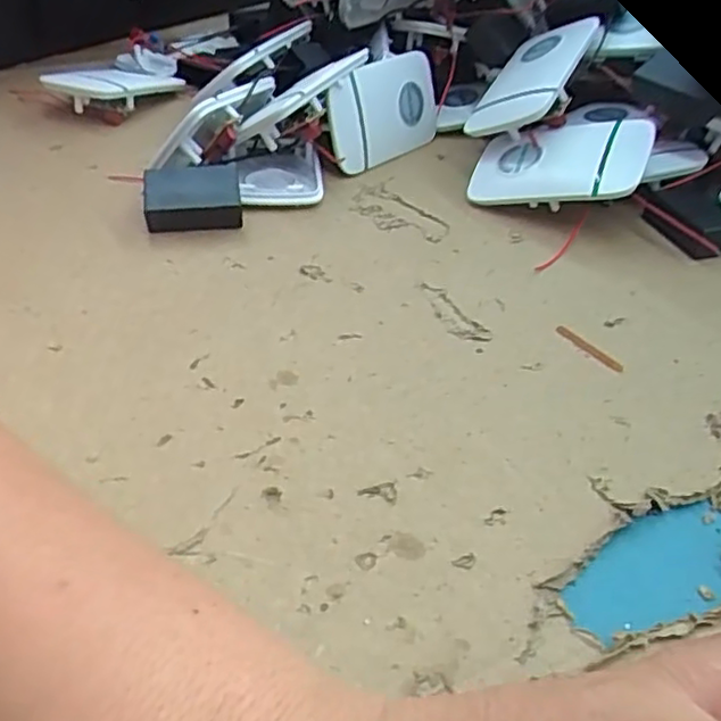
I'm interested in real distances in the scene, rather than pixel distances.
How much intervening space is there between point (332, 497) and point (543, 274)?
0.174 metres

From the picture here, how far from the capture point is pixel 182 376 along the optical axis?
30.0cm

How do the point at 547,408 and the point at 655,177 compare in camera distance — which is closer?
the point at 547,408

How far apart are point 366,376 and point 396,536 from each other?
8.1 cm

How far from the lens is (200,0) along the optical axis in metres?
0.656

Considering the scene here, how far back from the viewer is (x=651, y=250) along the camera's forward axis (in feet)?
1.292

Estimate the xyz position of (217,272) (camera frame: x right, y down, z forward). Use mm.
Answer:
(-69, -43, 366)

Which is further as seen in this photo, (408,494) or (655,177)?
(655,177)

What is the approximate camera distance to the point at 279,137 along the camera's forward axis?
1.382 ft

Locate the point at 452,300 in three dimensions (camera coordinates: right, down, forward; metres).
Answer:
(0.043, -0.028, 0.350)

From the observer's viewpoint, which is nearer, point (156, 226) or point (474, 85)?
point (156, 226)

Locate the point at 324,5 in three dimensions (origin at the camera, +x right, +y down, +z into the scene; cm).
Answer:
(-2.5, -24.4, 51.7)

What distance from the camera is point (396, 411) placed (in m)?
0.290

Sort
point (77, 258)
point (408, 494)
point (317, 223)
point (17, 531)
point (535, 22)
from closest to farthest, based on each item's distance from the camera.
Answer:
point (17, 531) < point (408, 494) < point (77, 258) < point (317, 223) < point (535, 22)

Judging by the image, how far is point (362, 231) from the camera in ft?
1.310

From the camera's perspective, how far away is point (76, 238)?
38.5 cm

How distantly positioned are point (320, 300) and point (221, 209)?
0.079m

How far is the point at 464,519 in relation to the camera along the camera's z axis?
248 mm

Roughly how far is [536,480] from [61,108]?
42.4 centimetres

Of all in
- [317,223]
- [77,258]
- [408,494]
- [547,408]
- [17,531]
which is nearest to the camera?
[17,531]

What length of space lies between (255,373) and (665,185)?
25.2 centimetres

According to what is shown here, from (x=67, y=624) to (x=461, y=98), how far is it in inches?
18.29

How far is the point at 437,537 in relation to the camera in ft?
0.793
